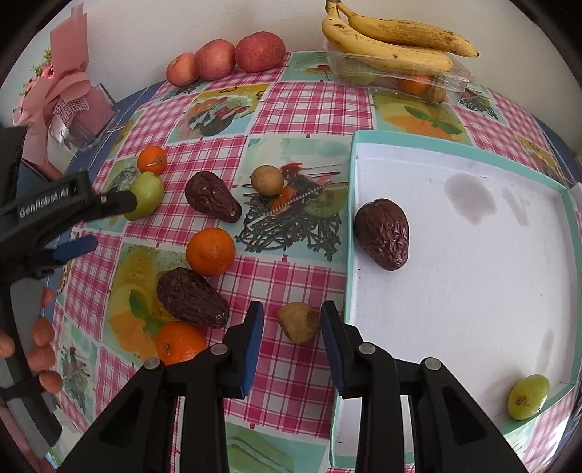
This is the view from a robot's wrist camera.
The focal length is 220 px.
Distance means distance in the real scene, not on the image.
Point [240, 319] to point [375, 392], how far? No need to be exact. Roughly 5 inches
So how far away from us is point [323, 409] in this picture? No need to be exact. Roughly 5 inches
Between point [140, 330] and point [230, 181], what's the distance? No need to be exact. Roughly 6 inches
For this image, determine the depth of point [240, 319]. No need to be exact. Roughly 6 inches
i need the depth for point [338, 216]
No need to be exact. Roughly 6 inches
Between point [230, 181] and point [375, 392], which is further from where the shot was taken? Point [230, 181]
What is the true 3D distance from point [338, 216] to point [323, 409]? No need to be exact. Roughly 5 inches
